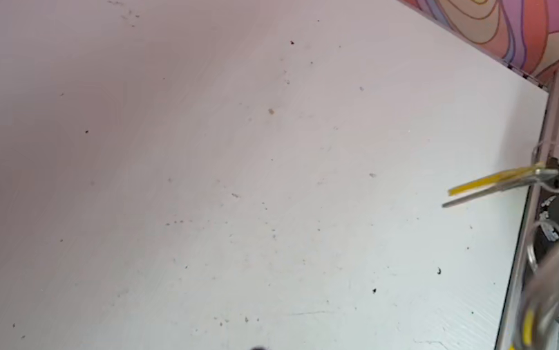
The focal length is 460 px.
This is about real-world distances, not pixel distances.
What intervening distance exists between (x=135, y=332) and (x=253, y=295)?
0.093m

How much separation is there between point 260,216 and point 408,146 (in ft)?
0.655

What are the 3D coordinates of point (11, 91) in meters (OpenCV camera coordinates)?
(-0.249, -0.080, 0.519)

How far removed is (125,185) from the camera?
19.07 inches

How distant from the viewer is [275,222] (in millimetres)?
483

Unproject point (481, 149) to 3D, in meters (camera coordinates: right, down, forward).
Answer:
(0.267, -0.030, 0.573)

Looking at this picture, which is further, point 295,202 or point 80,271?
point 295,202

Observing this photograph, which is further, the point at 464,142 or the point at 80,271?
the point at 464,142

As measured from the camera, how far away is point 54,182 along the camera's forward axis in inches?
18.78

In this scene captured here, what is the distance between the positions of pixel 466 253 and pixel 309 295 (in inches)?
7.09

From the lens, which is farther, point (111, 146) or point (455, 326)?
point (111, 146)

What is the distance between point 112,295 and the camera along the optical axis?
43.5 centimetres

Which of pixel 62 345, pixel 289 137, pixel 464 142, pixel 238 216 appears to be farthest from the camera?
pixel 464 142

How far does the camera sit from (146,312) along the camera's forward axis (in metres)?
0.431

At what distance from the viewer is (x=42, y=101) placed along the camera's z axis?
51.9 cm

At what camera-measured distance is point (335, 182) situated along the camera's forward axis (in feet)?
1.694

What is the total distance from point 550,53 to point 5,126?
735 mm

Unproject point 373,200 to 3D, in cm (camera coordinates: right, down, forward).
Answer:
(10.7, 2.6, 51.2)

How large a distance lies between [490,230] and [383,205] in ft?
0.434

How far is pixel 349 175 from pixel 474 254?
0.531ft

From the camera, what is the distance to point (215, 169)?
50.5 centimetres

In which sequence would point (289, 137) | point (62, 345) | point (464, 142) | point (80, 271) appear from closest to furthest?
point (62, 345) < point (80, 271) < point (289, 137) < point (464, 142)

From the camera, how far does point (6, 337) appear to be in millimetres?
413
